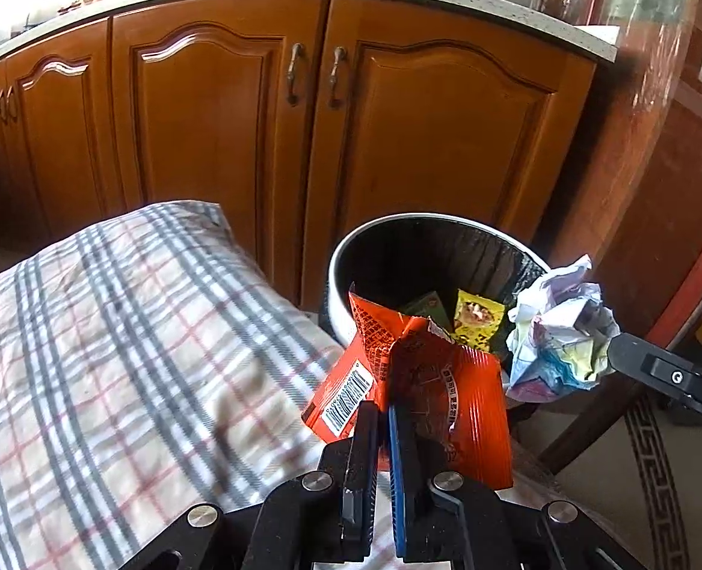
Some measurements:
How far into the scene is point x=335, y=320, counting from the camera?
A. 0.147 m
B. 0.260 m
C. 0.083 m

B.

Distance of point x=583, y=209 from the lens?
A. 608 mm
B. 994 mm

A.

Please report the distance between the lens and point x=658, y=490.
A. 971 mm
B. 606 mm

B.

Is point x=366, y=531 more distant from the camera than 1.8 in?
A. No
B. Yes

B.

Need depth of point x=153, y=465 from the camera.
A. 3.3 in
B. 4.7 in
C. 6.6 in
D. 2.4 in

C.

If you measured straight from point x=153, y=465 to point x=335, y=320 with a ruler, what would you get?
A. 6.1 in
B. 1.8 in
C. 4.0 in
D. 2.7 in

A.

